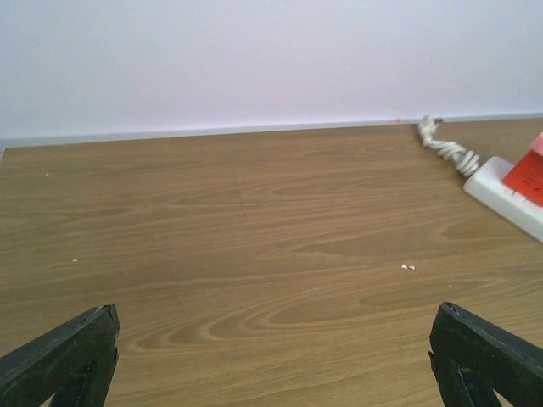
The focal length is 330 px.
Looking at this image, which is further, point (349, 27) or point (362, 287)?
point (349, 27)

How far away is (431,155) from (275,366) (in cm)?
40.6

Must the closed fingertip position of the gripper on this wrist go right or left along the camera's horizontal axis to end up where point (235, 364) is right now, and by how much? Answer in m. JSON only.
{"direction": "left", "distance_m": 0.032}

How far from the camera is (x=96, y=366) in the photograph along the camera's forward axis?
8.7 cm

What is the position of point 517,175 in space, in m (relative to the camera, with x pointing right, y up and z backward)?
(0.328, 0.042, -0.436)

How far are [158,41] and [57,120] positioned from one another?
0.183 m

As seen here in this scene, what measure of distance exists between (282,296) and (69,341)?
28.0 centimetres

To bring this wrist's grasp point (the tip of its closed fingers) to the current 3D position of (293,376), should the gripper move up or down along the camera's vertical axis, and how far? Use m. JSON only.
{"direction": "down", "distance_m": 0.116}

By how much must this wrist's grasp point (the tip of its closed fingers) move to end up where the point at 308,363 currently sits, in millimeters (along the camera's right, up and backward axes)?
(34, -108, -207)

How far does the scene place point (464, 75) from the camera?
0.557 metres

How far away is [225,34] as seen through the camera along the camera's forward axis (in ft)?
1.352

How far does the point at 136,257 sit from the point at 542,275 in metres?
0.472

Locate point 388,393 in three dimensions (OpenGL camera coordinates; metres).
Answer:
(0.105, -0.165, -0.292)

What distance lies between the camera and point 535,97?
64.2 centimetres

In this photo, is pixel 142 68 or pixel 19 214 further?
pixel 142 68

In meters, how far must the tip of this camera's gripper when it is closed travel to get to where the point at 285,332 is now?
0.239

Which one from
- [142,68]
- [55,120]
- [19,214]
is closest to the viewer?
[19,214]

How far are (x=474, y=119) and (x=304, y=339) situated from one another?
1.786 ft

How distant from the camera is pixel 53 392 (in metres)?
0.072

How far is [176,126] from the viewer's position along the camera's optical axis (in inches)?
19.83

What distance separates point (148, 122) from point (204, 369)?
0.352 meters

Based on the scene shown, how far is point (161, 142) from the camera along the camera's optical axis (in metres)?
0.473

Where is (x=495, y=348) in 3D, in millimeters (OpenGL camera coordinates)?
(47, -30, -69)

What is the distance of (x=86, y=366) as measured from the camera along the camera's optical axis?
8.3cm

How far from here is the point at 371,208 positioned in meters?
0.436

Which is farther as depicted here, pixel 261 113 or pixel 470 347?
pixel 261 113

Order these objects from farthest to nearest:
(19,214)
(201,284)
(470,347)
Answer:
(19,214) > (201,284) > (470,347)
